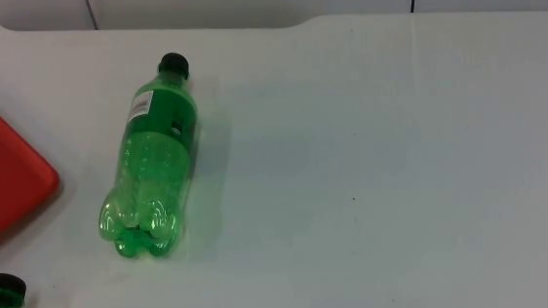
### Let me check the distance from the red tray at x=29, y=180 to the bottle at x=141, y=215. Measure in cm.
15.5cm

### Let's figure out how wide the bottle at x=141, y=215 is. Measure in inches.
2.3in

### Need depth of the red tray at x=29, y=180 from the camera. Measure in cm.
55.0cm

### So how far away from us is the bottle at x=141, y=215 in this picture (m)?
0.467m

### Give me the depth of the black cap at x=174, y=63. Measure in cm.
59.8cm

